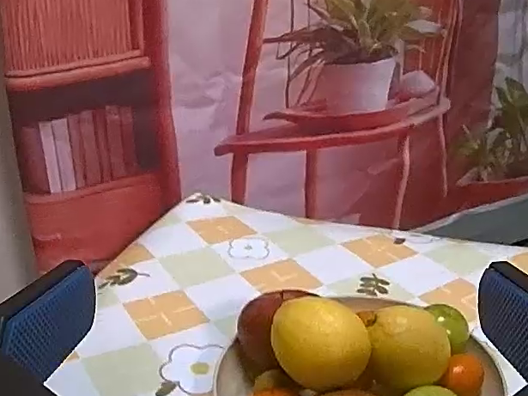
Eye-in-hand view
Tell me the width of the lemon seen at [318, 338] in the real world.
5.7 centimeters
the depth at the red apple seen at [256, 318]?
41.7 centimeters
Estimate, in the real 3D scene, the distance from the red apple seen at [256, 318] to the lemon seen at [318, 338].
7.0 centimeters
